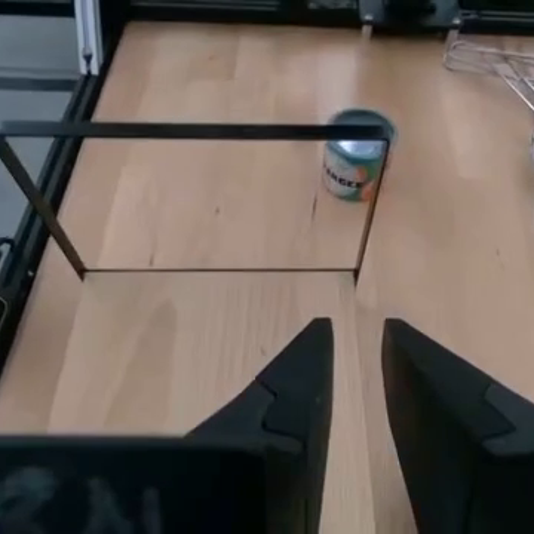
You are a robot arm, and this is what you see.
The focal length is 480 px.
How long is a straight line from the fingertips to the can? Use centimetres. A rough figure will do.
32 cm.
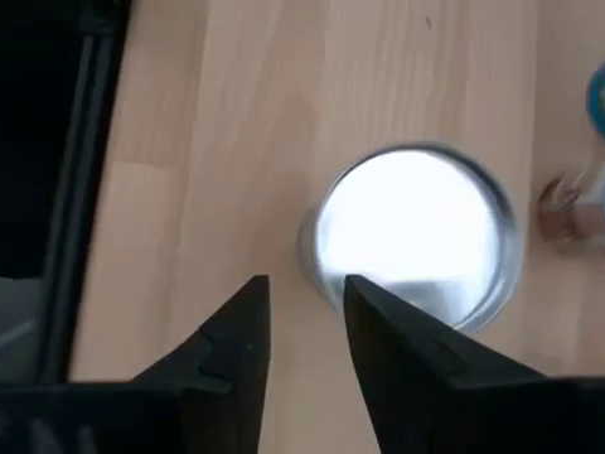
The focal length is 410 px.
How long is a straight line from the fingertips to the silver lid? Use centimetres. A rough figure will do.
5 cm.
